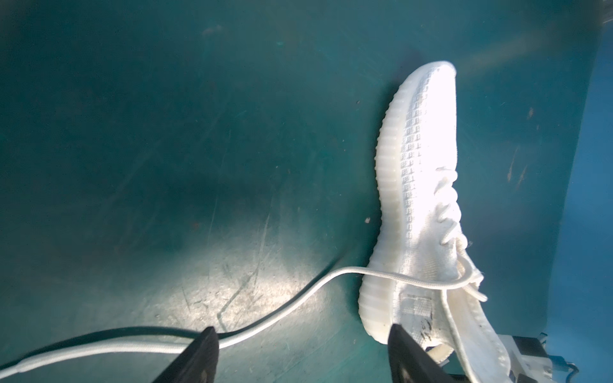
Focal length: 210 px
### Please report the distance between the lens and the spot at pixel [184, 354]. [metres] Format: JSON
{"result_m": 0.074}

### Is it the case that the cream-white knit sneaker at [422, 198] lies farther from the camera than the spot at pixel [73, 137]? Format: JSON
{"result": true}

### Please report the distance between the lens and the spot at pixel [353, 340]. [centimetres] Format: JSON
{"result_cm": 21.5}

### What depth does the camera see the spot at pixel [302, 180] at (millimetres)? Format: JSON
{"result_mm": 165}

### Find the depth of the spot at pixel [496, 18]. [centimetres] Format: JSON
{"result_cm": 26.0}

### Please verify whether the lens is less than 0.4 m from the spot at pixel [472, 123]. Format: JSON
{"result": true}

